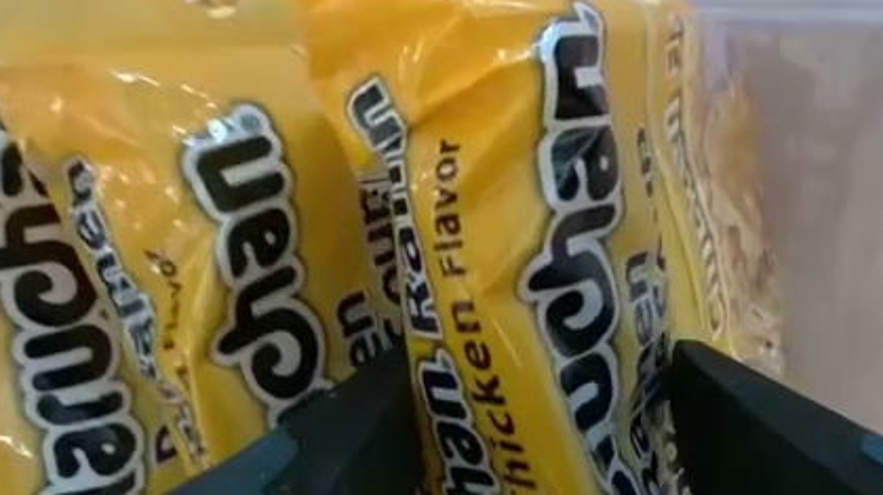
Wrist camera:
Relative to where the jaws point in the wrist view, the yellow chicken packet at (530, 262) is 3 centimetres up.
